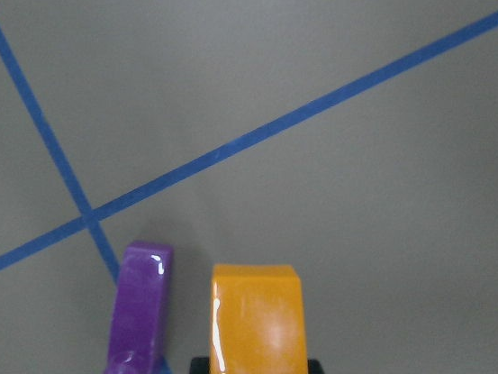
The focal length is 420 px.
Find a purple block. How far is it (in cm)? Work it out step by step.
Position in the image: (137, 328)
Opposite edges: (115, 306), (164, 313)
Apparent size = sqrt((164 - 115)**2 + (313 - 306)**2) = 49 px
Actual size ~ 3.5 cm
Distance from the camera = focal length * actual size / apparent size = 420 * 3.5 / 49 = 30.0 cm
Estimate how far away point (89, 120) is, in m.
0.32
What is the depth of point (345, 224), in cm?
29.9
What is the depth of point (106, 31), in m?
0.31
